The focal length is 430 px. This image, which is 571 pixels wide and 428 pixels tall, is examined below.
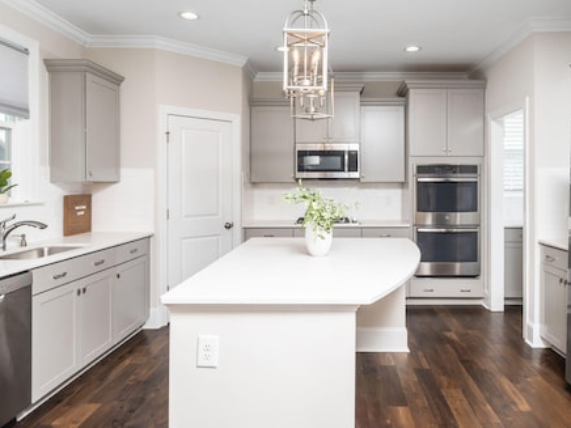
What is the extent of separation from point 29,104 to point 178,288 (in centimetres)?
251

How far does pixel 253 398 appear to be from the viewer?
6.04 ft

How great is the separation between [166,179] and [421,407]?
292cm

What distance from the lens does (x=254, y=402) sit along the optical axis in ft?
6.04

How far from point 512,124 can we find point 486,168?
38.6 inches

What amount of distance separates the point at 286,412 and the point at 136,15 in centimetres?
316

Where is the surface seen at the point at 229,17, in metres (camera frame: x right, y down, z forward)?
(-0.44, -1.59, 3.49)

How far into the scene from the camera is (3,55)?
10.6 ft

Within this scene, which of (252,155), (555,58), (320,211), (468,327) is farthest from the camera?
(252,155)

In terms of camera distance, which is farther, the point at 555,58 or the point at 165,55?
the point at 165,55

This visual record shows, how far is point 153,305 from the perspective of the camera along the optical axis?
167 inches

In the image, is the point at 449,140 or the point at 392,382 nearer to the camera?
the point at 392,382

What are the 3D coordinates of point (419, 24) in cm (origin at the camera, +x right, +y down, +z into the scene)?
(113, -160, 346)

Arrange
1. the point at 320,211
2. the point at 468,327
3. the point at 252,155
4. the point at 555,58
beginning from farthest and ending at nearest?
1. the point at 252,155
2. the point at 468,327
3. the point at 555,58
4. the point at 320,211

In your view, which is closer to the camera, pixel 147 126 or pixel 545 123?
pixel 545 123

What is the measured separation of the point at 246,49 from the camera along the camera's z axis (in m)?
4.27

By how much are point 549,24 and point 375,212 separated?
2.70 m

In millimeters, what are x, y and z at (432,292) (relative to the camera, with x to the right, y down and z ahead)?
(1600, 844, 4605)

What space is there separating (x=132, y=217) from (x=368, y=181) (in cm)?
248

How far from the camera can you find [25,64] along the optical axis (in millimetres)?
3459

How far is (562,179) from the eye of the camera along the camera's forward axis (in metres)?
3.29

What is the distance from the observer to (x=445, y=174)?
178 inches

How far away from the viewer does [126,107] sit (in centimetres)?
416
